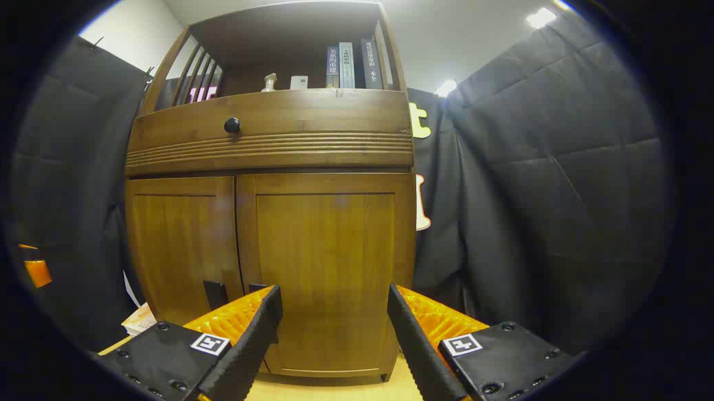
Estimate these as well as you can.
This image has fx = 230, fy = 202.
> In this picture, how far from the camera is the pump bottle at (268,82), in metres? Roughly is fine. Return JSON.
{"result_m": 0.49}
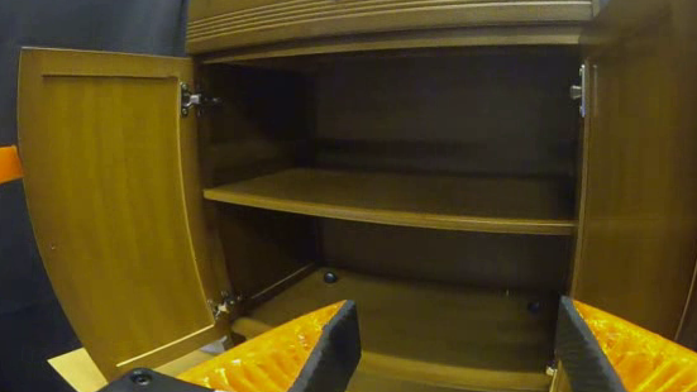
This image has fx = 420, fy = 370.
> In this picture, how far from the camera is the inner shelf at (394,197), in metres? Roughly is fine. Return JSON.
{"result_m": 0.53}
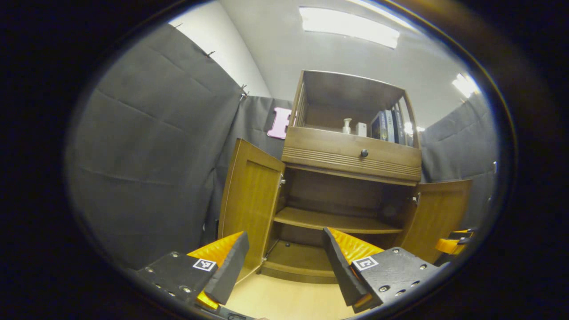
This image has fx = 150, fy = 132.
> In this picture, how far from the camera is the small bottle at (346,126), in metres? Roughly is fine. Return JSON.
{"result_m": 0.71}
